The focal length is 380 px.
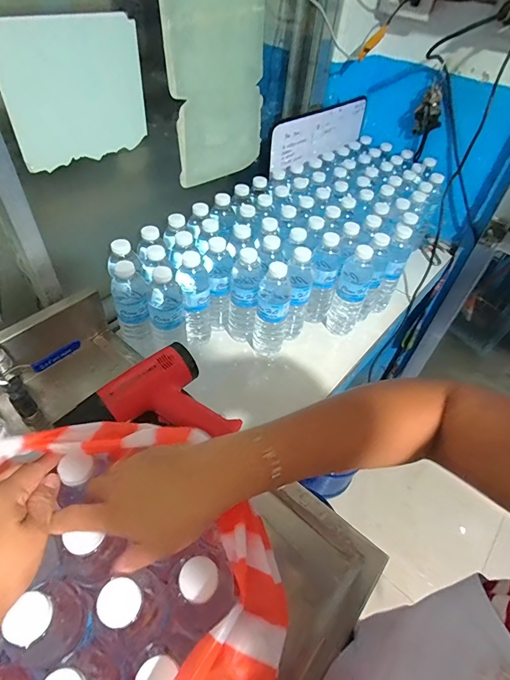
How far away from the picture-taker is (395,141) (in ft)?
3.340

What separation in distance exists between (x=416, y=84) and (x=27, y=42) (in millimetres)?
843

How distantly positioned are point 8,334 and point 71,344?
142 millimetres

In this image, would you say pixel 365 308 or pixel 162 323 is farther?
pixel 365 308

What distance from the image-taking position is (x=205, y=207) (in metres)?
0.741

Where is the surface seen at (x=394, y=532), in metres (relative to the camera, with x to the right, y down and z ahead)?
(0.540, 0.745, 1.455)

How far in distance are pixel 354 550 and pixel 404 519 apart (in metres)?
1.101

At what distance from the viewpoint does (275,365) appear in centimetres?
74.6

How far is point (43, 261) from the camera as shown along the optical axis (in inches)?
23.20

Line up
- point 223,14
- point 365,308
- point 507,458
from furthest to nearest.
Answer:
1. point 365,308
2. point 223,14
3. point 507,458

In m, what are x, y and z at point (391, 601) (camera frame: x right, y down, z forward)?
(0.436, 0.834, 1.197)

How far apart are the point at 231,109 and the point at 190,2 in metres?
0.187

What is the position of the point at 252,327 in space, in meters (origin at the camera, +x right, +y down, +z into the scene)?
(-0.005, -0.026, 0.755)

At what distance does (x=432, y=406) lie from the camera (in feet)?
1.026

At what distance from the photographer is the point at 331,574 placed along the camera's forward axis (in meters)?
0.484

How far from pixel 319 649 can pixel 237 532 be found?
0.882 feet

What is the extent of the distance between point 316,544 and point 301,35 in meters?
1.037

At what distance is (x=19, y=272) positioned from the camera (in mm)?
611

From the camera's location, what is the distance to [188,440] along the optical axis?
340 millimetres

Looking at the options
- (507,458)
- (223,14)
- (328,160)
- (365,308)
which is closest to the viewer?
(507,458)

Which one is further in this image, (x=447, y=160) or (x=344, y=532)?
(x=447, y=160)

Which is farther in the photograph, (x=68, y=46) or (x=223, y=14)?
(x=223, y=14)

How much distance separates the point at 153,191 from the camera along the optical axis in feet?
3.000
